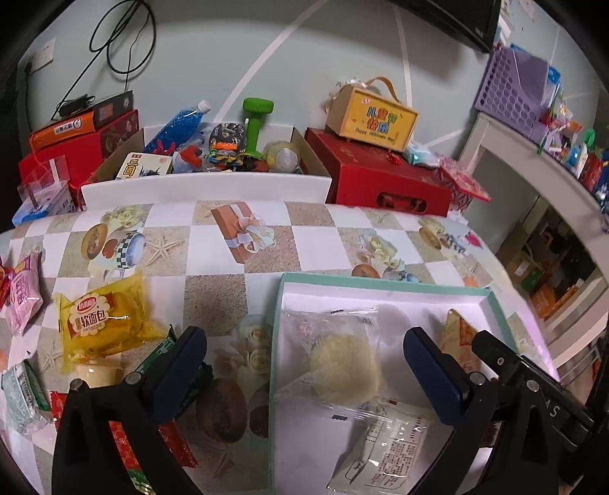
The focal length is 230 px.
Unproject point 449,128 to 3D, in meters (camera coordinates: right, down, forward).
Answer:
(0.505, -0.464, 0.595)

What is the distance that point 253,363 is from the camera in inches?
6.92

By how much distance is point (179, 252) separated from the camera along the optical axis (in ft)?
0.746

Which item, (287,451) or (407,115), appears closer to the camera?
(287,451)

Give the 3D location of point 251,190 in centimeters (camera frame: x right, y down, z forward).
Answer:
(-7.4, -10.1, 31.6)

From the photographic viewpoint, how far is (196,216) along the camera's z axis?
10.24 inches

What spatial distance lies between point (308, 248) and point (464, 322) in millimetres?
197

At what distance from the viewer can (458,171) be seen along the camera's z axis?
0.551 m

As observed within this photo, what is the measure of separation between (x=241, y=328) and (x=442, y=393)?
16.7 cm

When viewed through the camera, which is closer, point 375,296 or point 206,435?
point 206,435

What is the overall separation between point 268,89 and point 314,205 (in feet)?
1.230

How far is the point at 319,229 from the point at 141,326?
231 millimetres

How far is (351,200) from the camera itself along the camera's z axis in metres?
0.425

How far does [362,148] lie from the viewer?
1.637 ft

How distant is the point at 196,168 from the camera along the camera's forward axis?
0.390 metres

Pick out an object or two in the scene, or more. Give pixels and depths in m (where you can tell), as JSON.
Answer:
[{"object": "red gift box", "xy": [381, 179], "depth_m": 0.423}, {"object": "teal-rimmed white box", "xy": [381, 284], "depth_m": 0.229}, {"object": "clear-wrapped pale round cake", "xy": [343, 362]}, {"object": "green packet", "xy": [160, 350]}, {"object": "white sachet", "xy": [381, 449], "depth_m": 0.121}, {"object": "yellow carry box", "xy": [369, 114], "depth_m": 0.458}]

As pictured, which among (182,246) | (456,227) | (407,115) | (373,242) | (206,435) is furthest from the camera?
(407,115)

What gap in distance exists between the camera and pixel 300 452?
0.423 feet
